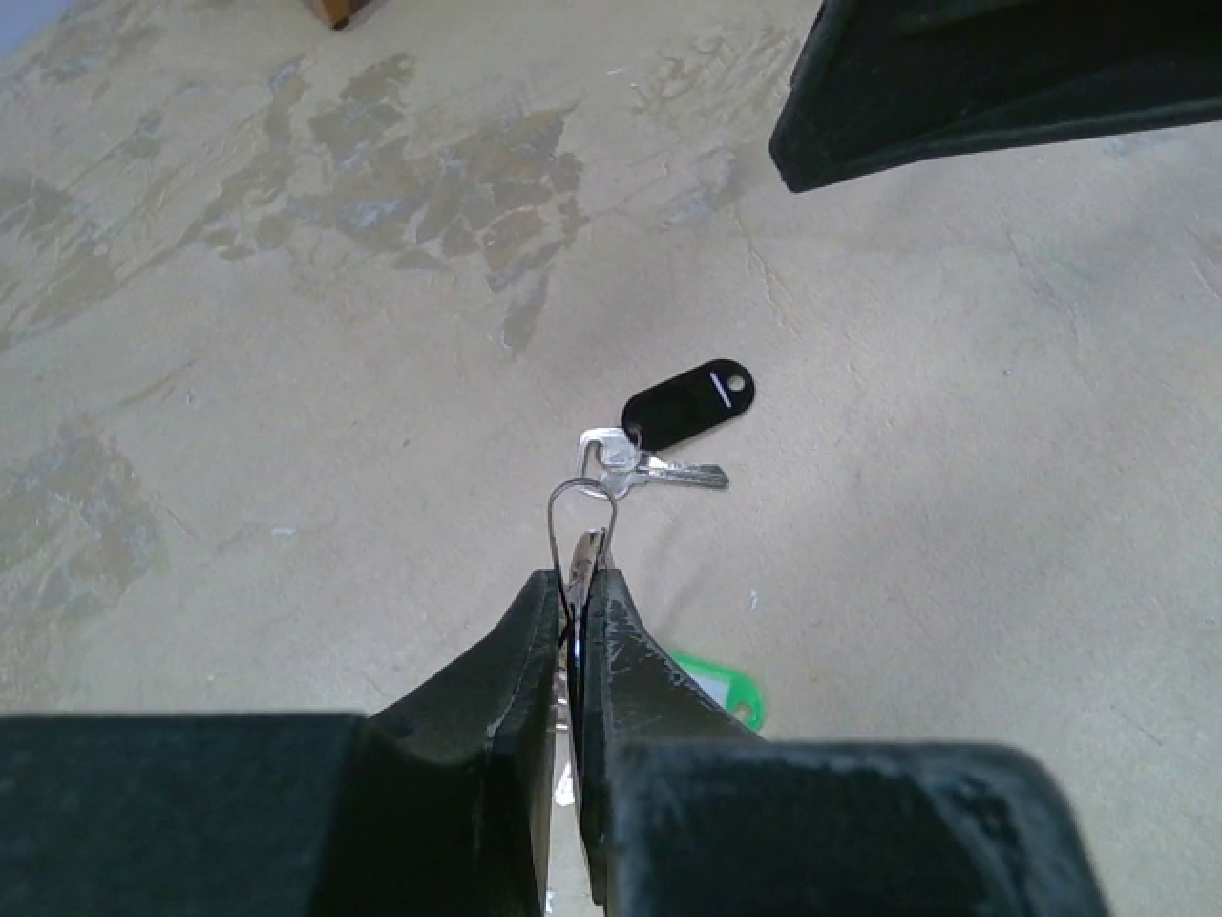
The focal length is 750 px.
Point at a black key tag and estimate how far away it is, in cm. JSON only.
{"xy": [673, 411], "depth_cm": 25.9}
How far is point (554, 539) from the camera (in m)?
0.253
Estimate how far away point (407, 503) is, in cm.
26.4
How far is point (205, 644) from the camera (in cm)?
25.6
